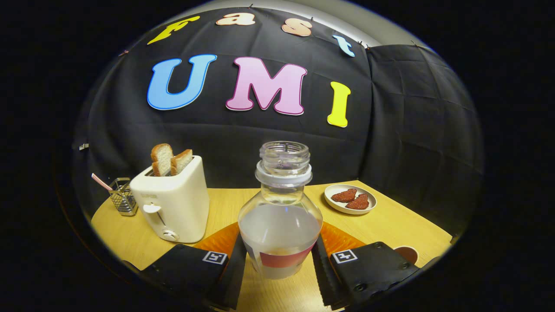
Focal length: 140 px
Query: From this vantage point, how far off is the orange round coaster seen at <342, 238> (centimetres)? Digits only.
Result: 9.0
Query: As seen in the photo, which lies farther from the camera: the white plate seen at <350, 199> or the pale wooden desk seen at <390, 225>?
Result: white plate
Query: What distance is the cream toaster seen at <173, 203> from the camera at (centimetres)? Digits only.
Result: 16.4
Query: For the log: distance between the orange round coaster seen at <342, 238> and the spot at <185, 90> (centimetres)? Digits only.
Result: 64.7
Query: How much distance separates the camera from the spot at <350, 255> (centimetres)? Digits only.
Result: 6.1
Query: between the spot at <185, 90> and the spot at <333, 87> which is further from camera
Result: spot at <333, 87>
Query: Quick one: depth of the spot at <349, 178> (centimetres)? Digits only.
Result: 90.1
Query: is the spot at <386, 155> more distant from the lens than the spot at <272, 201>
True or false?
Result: True.
